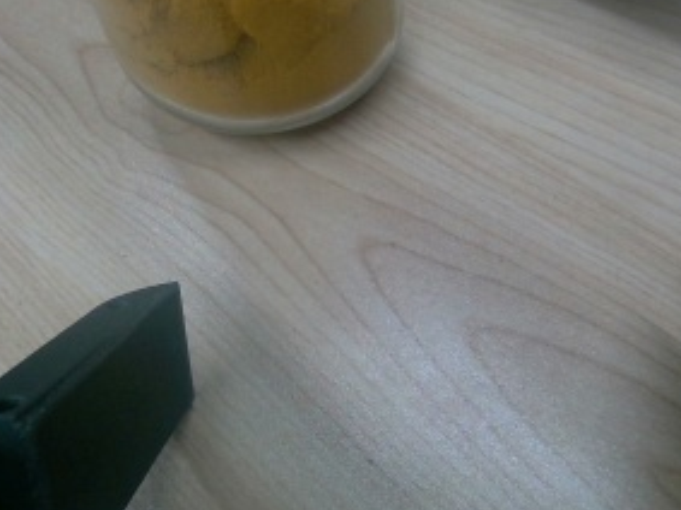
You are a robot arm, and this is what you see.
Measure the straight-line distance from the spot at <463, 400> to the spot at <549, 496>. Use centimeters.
2.2
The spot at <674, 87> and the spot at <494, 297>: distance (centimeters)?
7.7
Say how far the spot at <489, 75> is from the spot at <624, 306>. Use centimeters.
6.9
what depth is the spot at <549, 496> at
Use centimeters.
8.5
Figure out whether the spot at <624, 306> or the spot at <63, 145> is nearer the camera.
spot at <624, 306>
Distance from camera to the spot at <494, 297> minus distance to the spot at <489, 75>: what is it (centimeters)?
-3.0
